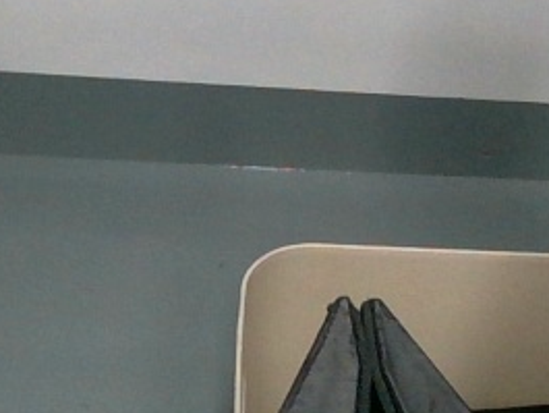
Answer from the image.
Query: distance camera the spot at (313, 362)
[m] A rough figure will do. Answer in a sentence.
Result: The z-distance from the camera to the spot at (313, 362) is 0.09 meters.
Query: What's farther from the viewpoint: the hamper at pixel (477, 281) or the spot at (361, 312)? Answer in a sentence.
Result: Between the hamper at pixel (477, 281) and the spot at (361, 312), the one lying at greater depth is the hamper at pixel (477, 281).
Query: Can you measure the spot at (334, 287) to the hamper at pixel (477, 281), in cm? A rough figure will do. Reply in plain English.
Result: Straight-line distance, the spot at (334, 287) to the hamper at pixel (477, 281): 11 centimeters.
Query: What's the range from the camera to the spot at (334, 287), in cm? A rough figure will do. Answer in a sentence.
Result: In this image, the depth of the spot at (334, 287) is roughly 62 centimeters.
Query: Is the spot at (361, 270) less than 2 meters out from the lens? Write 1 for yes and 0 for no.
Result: 1
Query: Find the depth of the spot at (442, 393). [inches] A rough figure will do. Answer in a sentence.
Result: In this image, the depth of the spot at (442, 393) is roughly 3 inches.
